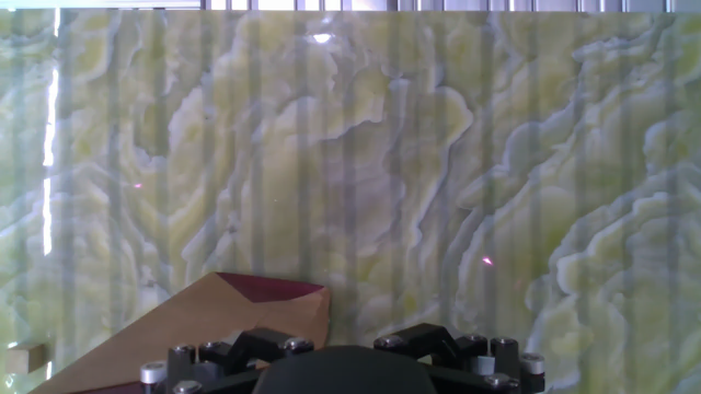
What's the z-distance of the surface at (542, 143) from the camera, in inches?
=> 16.9 in
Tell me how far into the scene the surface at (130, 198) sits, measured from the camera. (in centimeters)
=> 42.2 cm
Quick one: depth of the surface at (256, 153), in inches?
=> 16.7 in
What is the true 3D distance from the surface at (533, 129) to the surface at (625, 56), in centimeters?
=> 10.2 cm
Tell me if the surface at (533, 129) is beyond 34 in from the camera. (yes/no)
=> No
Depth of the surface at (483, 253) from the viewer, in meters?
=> 0.428 m
